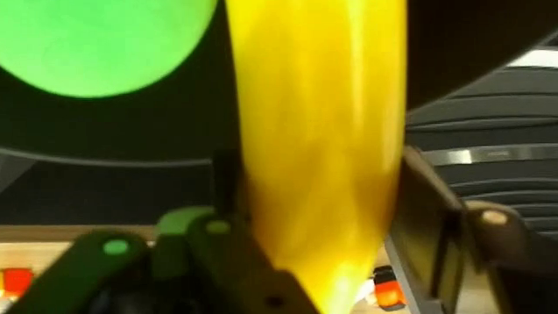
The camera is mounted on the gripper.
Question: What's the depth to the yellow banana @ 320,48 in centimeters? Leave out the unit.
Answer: 12.9

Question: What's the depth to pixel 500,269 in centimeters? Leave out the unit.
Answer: 10.6

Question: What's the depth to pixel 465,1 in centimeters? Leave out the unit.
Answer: 14.1

